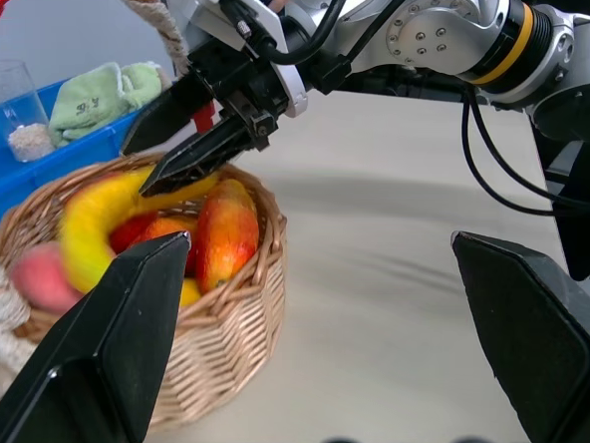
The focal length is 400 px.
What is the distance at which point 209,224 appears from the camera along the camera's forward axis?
0.251m

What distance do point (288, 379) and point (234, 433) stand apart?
0.051 m

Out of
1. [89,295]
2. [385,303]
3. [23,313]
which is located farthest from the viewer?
[385,303]

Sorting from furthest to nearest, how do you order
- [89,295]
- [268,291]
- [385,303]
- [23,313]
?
[385,303], [268,291], [23,313], [89,295]

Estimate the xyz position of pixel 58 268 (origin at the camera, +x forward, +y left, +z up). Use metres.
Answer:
(0.216, 0.133, -0.027)

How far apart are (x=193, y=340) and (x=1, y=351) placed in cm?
9.1

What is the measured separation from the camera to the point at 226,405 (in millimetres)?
263

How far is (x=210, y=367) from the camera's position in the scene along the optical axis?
0.759 feet

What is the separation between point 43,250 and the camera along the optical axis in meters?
0.217

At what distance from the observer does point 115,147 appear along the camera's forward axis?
0.530 m

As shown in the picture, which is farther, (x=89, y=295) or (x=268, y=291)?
(x=268, y=291)

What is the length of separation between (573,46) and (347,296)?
240mm

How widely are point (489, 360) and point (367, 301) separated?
9.75 inches

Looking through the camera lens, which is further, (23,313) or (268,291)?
(268,291)

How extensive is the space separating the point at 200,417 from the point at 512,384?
22.5 centimetres

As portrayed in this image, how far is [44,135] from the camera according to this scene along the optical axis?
565 millimetres

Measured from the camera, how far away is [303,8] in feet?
0.737

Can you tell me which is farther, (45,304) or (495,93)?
(495,93)

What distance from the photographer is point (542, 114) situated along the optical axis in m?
0.278

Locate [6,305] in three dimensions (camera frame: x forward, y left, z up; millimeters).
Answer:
(185, 140, -41)

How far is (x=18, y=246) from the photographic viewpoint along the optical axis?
0.269 metres

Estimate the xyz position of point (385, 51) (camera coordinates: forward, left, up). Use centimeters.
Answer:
(25.4, -5.8, 11.0)

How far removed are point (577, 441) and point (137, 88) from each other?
645 mm
